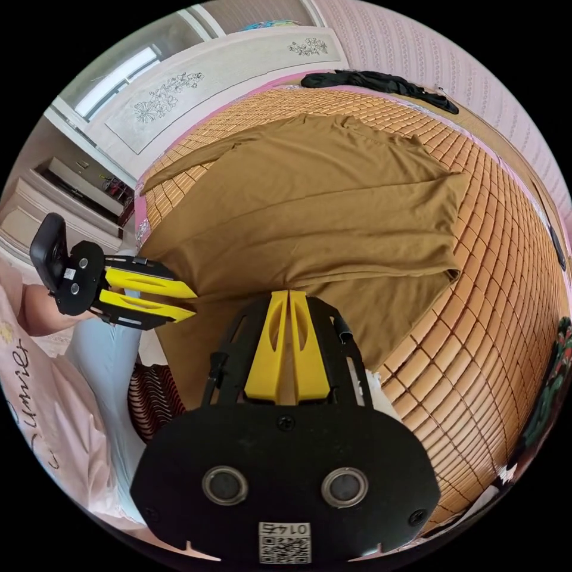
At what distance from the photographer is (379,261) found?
0.533 feet

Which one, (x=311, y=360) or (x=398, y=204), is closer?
(x=311, y=360)

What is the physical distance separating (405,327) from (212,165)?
0.46m

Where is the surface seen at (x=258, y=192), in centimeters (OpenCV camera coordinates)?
(-4.3, -15.4, 23.3)

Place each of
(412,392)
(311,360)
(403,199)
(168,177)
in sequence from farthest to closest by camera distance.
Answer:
1. (168,177)
2. (403,199)
3. (412,392)
4. (311,360)

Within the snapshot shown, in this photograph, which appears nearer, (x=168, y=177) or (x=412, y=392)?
(x=412, y=392)

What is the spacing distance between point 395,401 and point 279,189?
30.6cm

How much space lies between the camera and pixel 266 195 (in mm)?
227

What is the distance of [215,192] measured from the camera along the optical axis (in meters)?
0.26

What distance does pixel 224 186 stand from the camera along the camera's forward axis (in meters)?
0.26

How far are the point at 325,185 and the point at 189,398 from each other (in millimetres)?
360

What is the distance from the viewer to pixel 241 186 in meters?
0.25

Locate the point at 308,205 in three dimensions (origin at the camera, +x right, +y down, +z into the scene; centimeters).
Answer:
(2.9, -11.4, 20.3)

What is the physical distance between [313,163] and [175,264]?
0.926 ft

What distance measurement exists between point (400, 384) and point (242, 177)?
37.6 cm

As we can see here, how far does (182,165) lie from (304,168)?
1.448 ft

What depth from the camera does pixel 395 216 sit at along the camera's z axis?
173 mm

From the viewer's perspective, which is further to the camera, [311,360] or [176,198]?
[176,198]

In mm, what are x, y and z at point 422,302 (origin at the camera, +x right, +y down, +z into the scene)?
(143, 11, 142)

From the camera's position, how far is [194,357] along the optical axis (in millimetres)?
194

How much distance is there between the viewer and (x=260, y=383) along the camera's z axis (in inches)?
2.39

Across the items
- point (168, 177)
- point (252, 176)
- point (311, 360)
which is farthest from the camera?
point (168, 177)

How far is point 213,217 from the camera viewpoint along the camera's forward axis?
24.5 cm
